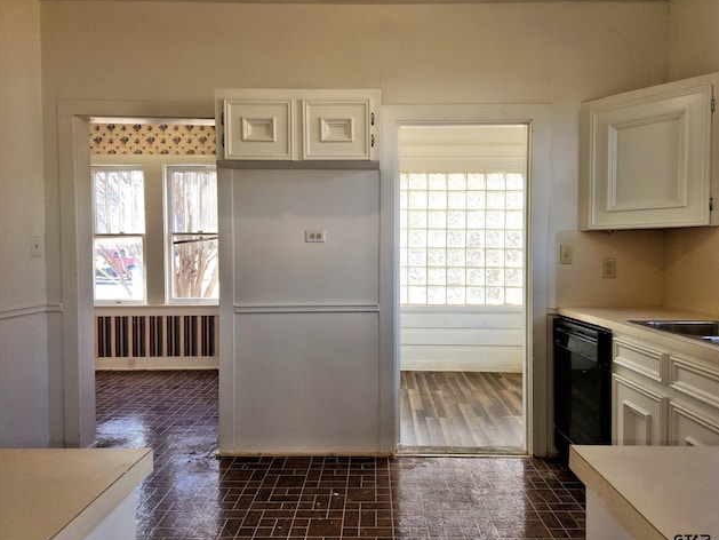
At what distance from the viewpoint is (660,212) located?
92.0 inches

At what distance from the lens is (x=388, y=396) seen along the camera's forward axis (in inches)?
107

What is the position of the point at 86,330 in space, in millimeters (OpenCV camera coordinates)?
(-1771, 389, 2855)

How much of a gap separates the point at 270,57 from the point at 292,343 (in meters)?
1.76

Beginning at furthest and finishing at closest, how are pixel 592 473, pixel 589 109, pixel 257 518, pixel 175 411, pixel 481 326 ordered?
pixel 481 326, pixel 175 411, pixel 589 109, pixel 257 518, pixel 592 473

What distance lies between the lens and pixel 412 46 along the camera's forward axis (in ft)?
8.79

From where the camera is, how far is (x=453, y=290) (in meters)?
4.87

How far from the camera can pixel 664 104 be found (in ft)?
7.53

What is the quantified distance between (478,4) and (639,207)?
152 cm

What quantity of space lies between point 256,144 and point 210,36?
0.83 meters

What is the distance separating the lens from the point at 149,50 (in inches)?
106

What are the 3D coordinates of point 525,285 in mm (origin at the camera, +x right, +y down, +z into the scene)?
(1057, 98, 2799)

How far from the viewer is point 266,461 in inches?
104

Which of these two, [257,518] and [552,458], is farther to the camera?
[552,458]

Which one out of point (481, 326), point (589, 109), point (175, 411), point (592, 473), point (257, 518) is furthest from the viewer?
point (481, 326)

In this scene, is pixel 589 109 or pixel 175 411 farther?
pixel 175 411

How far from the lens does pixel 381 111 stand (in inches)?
105

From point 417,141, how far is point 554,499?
3568mm

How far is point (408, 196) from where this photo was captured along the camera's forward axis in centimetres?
482

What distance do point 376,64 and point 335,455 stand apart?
2405 mm

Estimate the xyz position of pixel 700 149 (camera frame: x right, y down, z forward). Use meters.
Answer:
(1.71, -0.61, 2.20)

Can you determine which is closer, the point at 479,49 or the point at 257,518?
the point at 257,518

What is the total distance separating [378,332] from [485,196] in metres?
2.73
